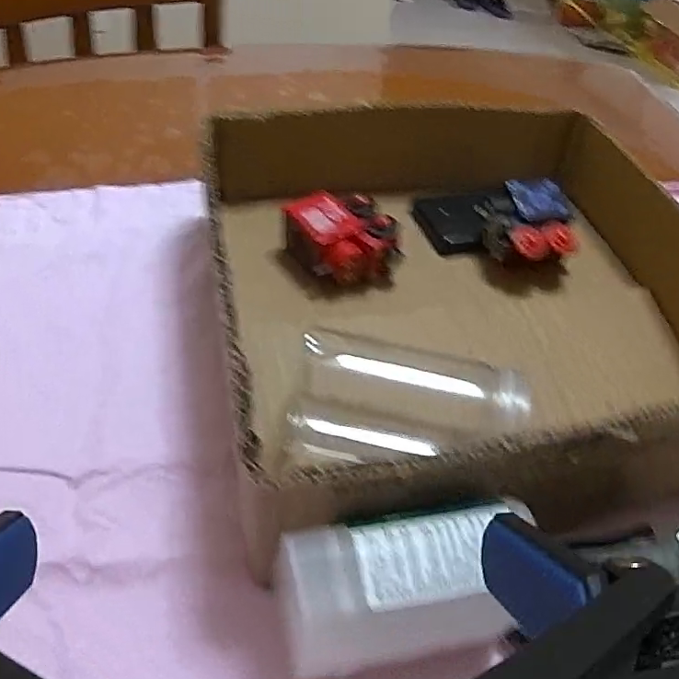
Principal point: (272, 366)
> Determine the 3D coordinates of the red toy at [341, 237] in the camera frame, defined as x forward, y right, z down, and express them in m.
(0.343, 0.041, -0.060)
